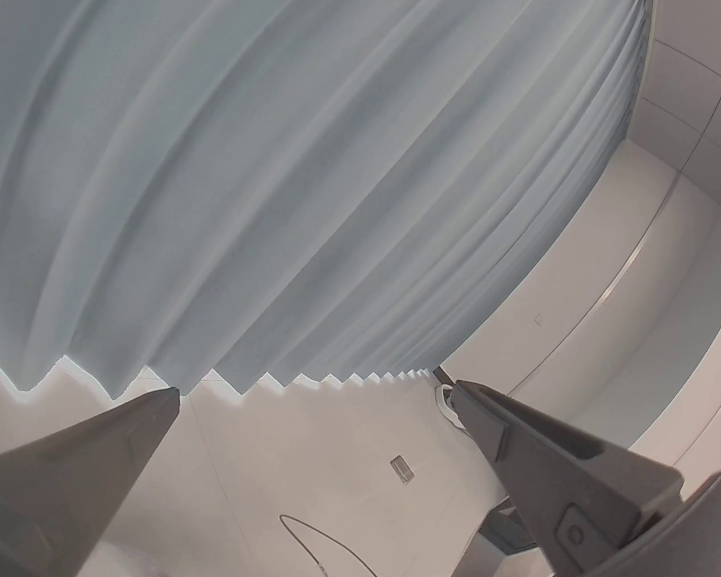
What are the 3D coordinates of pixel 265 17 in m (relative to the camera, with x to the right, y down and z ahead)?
(-0.113, -0.355, 0.274)

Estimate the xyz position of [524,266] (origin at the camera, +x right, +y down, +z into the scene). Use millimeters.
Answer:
(1147, -123, 1968)

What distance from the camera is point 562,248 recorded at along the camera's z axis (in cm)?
214.1

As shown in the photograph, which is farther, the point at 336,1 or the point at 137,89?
the point at 336,1

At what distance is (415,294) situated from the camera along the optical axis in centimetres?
108.5

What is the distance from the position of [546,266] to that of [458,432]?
140.5 centimetres

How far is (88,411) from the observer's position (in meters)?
0.443

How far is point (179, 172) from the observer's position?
0.346m

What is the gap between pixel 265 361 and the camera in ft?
2.552

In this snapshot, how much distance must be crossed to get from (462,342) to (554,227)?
111.9 centimetres

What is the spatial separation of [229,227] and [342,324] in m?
0.577

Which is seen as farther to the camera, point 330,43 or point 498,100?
point 498,100

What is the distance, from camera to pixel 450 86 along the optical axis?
0.452 meters

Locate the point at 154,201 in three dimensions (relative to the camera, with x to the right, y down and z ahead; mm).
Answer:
(-302, -123, 356)

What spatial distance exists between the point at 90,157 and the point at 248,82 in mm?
225

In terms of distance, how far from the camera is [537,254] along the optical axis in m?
2.025

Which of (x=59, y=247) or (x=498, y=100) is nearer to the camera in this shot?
(x=59, y=247)

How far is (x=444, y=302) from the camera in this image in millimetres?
1377

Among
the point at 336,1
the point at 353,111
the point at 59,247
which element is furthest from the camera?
the point at 353,111

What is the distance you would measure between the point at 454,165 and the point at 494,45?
273 millimetres

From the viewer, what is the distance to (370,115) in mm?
455

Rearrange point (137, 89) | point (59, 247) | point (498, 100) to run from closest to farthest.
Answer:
1. point (137, 89)
2. point (59, 247)
3. point (498, 100)

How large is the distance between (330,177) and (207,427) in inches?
26.95
